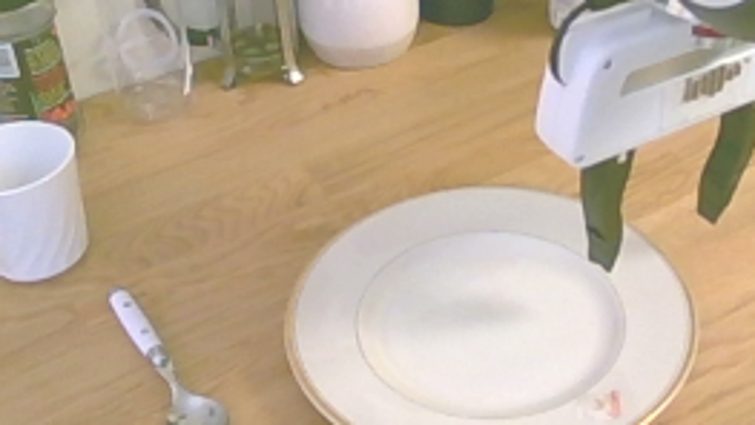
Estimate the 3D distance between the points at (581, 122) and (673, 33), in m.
0.066
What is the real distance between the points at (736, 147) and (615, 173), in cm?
9.8
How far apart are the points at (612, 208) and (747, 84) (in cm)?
10.4
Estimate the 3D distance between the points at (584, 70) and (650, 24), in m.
0.044
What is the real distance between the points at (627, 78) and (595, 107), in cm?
2.4
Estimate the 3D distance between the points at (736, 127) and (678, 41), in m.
0.113
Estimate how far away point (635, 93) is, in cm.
59.2
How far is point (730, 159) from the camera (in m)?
0.692
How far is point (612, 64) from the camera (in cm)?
56.8
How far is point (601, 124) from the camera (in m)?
0.589
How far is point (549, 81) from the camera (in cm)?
58.6
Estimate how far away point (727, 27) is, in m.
0.452
